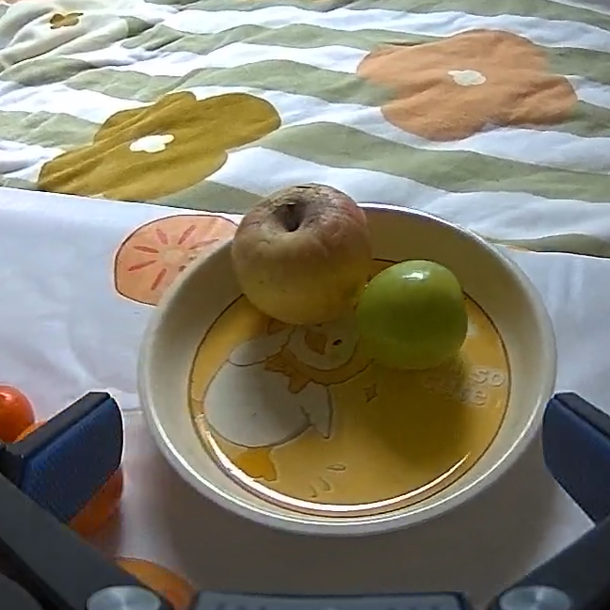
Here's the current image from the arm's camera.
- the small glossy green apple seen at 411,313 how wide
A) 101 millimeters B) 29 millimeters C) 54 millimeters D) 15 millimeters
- C
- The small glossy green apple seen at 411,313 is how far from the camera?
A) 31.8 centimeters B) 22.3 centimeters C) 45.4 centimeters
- A
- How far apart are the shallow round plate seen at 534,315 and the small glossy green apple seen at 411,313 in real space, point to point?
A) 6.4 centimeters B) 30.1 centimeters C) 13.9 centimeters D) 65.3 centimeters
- A
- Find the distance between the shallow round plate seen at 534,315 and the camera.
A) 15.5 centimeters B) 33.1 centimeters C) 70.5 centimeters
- B
